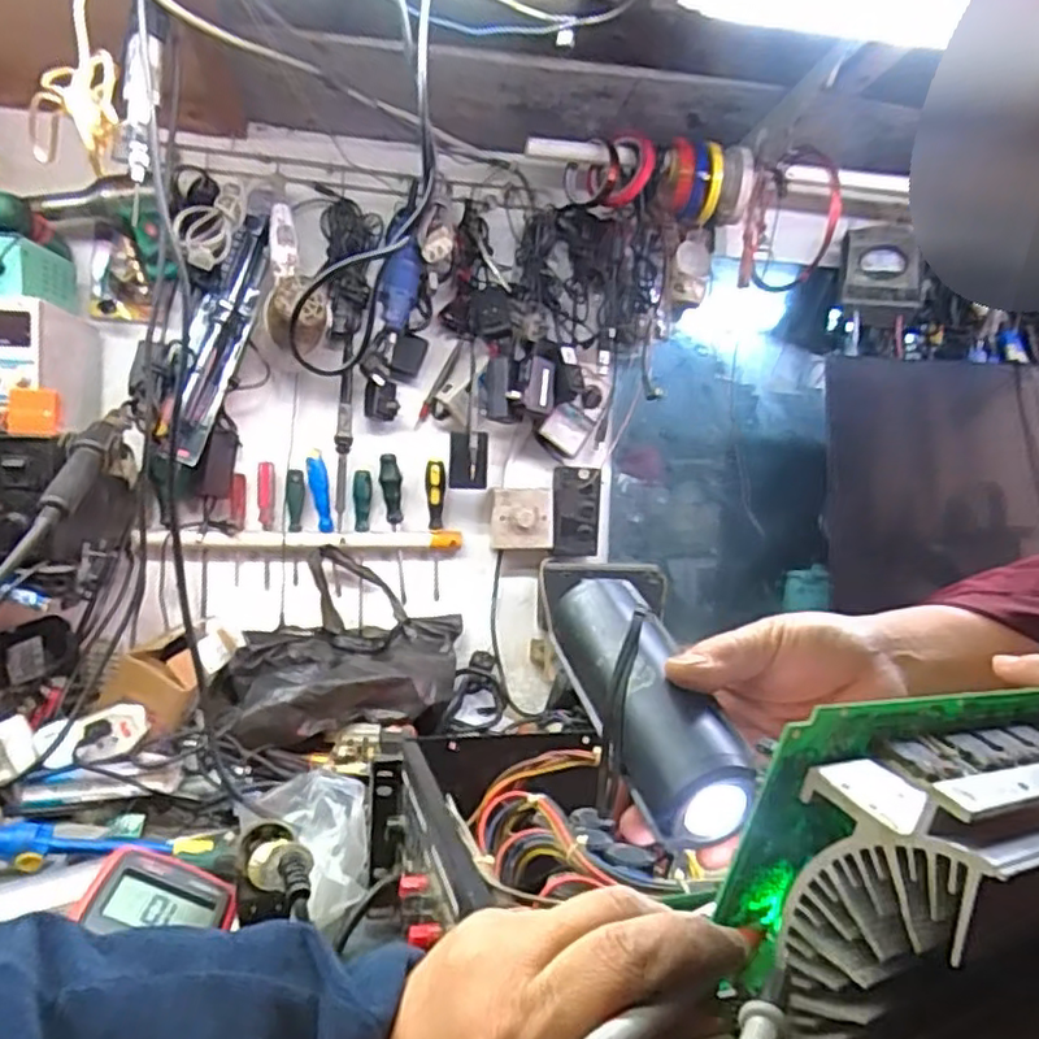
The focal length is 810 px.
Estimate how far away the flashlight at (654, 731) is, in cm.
40.5
